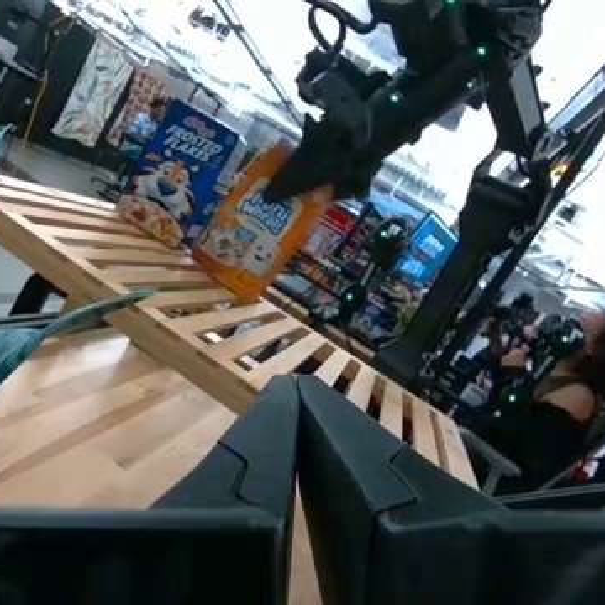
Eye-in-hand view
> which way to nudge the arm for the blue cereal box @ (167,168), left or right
left
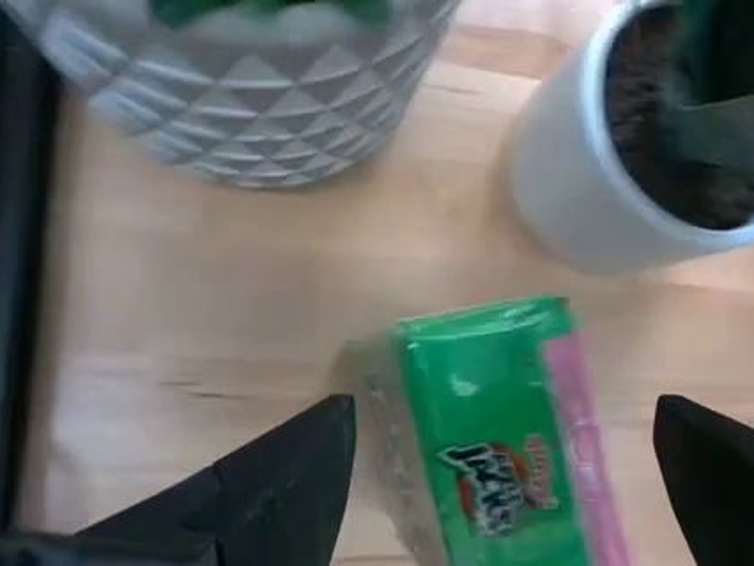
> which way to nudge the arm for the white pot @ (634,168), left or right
right
